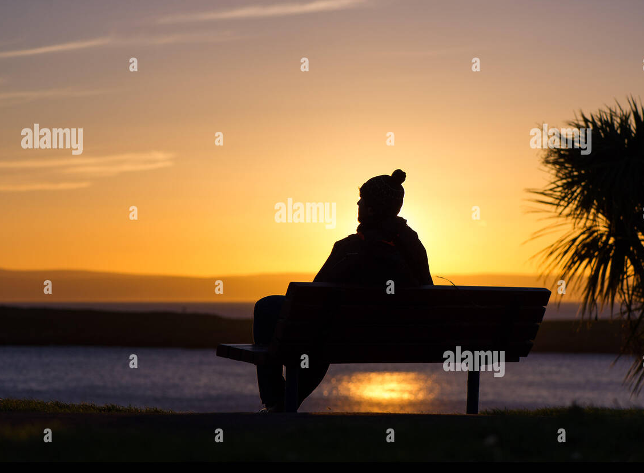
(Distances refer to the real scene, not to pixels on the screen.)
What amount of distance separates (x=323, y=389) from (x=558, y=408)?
62235 mm

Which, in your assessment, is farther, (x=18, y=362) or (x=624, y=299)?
(x=18, y=362)

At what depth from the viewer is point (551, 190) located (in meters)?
9.82

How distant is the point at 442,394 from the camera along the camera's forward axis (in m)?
58.4

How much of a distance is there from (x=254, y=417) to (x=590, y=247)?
5.85 m

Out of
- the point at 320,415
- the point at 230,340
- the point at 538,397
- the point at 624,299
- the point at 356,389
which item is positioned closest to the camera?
the point at 320,415

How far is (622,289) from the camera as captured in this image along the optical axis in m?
9.44

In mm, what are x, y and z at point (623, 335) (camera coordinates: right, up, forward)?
(3659, -1201, 9505)

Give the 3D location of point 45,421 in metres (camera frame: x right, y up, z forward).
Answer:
(-1.76, -1.18, 4.89)

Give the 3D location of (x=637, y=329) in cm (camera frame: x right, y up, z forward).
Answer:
(382, -113, 949)

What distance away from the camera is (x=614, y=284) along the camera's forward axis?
9427 millimetres

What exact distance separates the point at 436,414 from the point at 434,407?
98.2 feet

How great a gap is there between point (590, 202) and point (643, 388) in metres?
2.31

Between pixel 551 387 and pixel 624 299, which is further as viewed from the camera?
pixel 551 387

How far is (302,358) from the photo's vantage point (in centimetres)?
571

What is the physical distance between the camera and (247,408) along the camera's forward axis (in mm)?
39106

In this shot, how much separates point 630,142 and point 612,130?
0.26 m

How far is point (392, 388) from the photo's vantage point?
204ft

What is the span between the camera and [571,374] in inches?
3073

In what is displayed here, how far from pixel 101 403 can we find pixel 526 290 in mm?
4955

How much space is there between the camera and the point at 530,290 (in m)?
6.49

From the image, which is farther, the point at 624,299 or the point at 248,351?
the point at 624,299

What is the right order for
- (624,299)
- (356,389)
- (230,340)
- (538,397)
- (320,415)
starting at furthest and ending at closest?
(230,340) → (356,389) → (538,397) → (624,299) → (320,415)
